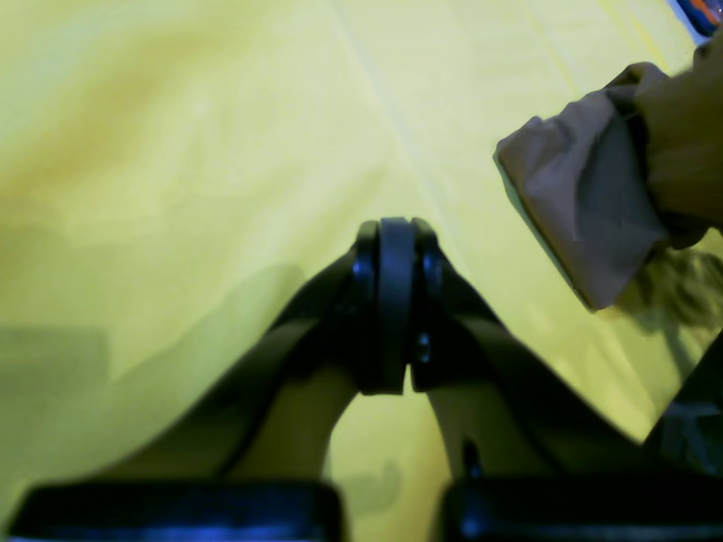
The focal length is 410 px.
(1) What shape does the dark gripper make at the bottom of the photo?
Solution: Roughly an upside-down V
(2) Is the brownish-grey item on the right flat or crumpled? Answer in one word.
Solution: Crumpled
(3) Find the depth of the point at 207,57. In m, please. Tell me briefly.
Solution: The camera is 0.195 m from the point at 207,57.
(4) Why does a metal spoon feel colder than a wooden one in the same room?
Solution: Metal conducts heat away from your hand faster than wood does.
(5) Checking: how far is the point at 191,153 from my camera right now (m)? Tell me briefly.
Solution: It's about 0.177 m away.
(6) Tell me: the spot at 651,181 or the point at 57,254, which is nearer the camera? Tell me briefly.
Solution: The point at 57,254 is closer to the camera.
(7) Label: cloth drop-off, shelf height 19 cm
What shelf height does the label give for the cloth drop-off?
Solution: The label gives a shelf height of 19 cm.
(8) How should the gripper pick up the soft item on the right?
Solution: Gently pinch a raised fold
